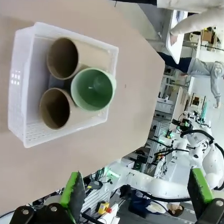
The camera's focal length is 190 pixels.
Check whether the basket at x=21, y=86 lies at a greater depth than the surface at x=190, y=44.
No
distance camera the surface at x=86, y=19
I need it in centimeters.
46.2 cm from the camera.
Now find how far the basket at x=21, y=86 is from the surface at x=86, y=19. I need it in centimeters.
approx 27.0 cm
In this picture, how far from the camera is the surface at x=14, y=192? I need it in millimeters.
Around 384 mm.
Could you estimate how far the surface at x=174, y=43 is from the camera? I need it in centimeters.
141.3 cm.
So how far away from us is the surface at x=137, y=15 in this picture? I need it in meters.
Approximately 2.072 m.
